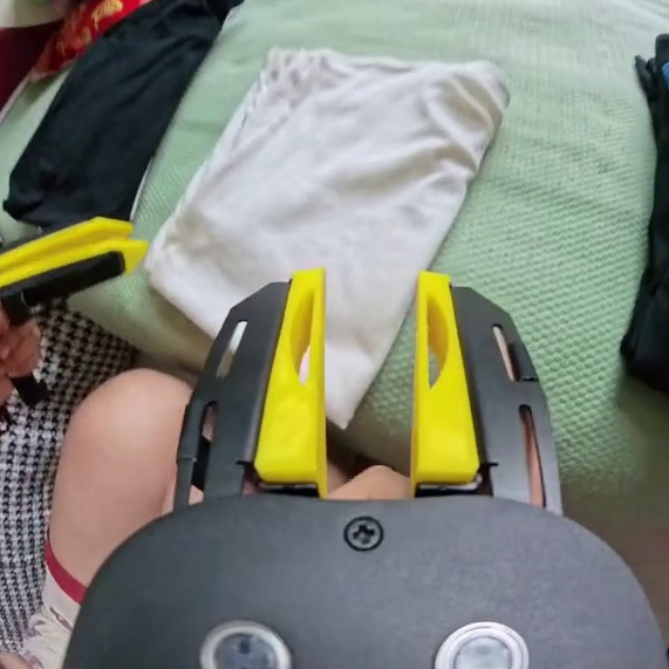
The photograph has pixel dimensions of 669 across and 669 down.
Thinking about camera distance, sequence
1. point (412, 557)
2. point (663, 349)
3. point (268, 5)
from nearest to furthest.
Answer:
point (412, 557) < point (663, 349) < point (268, 5)

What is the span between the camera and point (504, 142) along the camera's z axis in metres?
0.241

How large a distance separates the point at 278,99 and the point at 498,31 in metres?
0.291

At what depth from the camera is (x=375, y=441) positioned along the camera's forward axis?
0.275 metres

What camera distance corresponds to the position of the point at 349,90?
0.289 meters

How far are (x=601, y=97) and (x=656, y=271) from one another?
0.219m

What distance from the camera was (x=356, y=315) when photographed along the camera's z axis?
0.840ft

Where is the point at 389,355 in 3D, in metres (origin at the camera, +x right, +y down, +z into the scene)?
(0.042, 0.017, 0.252)

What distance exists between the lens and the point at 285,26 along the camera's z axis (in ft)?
1.050

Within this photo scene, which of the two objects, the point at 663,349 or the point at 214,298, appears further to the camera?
the point at 214,298

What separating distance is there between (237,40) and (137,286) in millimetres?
358

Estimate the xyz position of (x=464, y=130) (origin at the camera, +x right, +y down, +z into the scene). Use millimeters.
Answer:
(120, -190, 252)

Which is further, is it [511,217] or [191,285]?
[191,285]

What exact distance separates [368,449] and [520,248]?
0.216 metres

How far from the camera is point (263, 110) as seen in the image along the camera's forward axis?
310 millimetres

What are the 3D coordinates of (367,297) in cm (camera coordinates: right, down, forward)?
(2.5, -2.9, 25.5)

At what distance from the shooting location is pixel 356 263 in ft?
0.855

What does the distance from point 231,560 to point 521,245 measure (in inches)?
10.70

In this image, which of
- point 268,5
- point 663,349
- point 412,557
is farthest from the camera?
point 268,5

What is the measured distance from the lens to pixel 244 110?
31.3 centimetres

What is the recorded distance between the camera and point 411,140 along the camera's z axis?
0.873 ft

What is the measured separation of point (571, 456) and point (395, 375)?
0.159 meters

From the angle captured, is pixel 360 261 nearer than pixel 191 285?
Yes
